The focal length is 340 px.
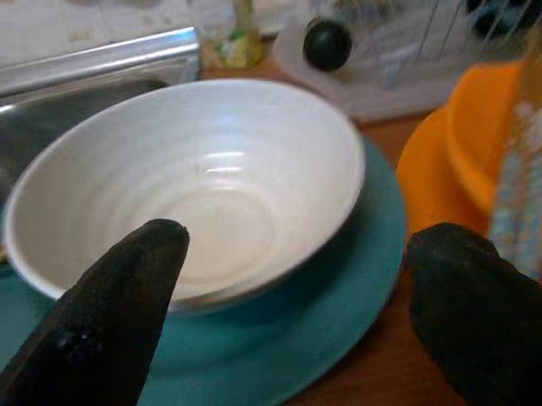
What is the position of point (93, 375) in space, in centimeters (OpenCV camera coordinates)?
(-3.0, 3.0, 5.7)

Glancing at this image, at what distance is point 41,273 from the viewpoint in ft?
0.415

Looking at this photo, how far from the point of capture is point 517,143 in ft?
0.432

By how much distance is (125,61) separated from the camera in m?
0.514

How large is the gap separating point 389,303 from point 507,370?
0.106 m

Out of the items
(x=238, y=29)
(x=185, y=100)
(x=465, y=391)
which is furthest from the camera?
(x=238, y=29)

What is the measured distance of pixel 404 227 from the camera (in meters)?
0.165

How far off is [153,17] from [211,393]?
54.7 cm

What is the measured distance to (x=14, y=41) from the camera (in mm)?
523

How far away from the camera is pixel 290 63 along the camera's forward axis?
37.4 cm

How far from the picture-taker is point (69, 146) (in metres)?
0.190

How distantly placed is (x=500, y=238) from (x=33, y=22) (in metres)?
0.651

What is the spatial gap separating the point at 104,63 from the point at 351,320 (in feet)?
1.778

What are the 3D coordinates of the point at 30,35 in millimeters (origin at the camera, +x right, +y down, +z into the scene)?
(-368, -250, 521)

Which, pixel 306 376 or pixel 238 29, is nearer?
pixel 306 376

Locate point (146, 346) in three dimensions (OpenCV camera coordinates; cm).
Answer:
(-2.7, 3.3, 7.4)

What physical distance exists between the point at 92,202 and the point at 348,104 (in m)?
0.216

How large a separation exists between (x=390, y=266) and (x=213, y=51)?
38.0 centimetres

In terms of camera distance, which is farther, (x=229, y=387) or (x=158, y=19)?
(x=158, y=19)

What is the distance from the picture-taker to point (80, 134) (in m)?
0.195

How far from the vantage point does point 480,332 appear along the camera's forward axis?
0.220ft

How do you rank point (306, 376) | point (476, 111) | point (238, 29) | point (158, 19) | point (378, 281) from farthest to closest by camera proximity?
point (158, 19) > point (238, 29) > point (476, 111) > point (378, 281) > point (306, 376)

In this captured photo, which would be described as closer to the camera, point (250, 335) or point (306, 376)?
point (306, 376)
